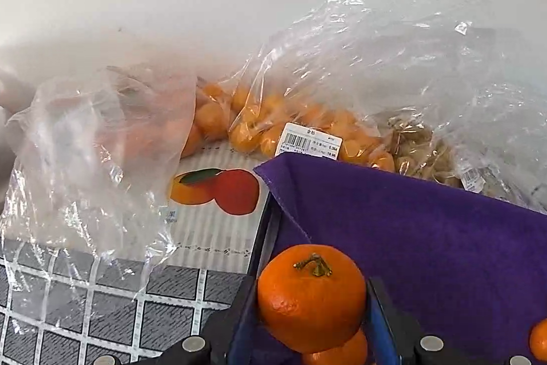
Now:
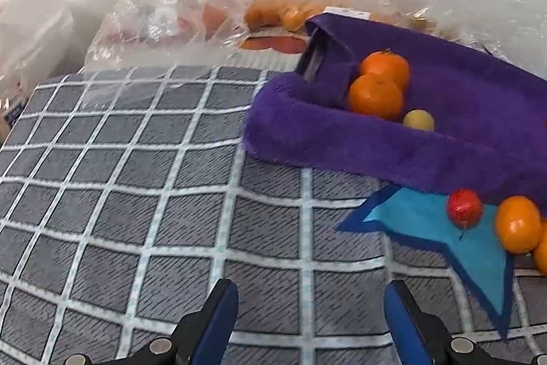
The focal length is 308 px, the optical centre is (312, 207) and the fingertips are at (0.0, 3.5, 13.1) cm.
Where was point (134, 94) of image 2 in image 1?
[62, 304]
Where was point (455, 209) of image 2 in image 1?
out of view
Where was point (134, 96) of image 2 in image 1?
[63, 308]
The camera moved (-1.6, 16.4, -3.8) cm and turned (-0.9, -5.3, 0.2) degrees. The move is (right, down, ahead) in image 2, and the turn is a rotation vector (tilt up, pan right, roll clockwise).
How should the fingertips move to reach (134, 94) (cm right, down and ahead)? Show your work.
In image 1: (62, 304)
Lens distortion: too large to triangulate
Estimated depth ≈ 21.6 cm
Right of the camera ≈ -15.0 cm
Down from the camera ≈ -9.5 cm
Offset = (right, down, depth) - fingertips = (-15.0, -9.5, 21.6) - (0.0, 3.5, 13.1) = (-15.0, -13.0, 8.5) cm
Between the fingers? no
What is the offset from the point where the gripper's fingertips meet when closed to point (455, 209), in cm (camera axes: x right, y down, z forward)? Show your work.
In image 1: out of view, so can't triangulate
Estimated depth ≈ 16.5 cm
Right of the camera ≈ 8.3 cm
Down from the camera ≈ 0.1 cm
Offset = (right, down, depth) - fingertips = (8.3, 0.1, 16.5) - (0.0, 3.5, 13.1) = (8.3, -3.4, 3.4) cm
Between the fingers? no
